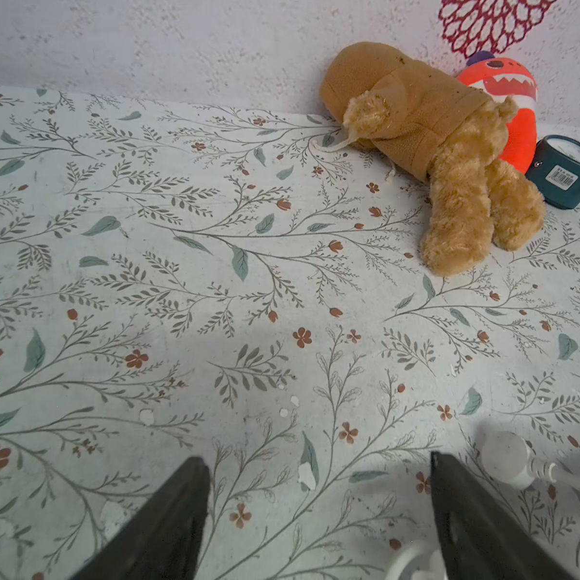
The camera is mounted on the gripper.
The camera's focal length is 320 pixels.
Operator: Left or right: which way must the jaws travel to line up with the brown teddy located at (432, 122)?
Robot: right
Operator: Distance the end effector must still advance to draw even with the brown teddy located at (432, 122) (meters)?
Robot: 0.285
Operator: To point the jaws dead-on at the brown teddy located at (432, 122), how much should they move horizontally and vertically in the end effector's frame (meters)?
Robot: right by 0.101 and up by 0.079
